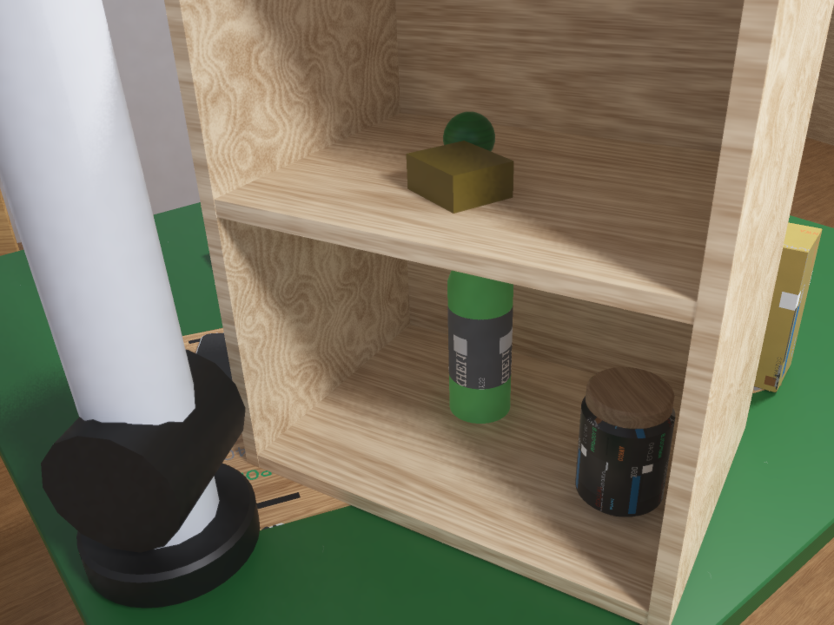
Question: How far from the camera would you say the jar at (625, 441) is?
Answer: roughly 59.7 cm

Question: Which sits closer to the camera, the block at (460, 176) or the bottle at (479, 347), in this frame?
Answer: the block

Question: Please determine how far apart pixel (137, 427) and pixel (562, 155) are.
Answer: roughly 40.0 cm

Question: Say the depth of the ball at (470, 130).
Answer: roughly 62.5 cm

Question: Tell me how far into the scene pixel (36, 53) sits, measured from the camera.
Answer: roughly 42.8 cm

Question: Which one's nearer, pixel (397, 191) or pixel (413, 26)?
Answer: pixel (397, 191)

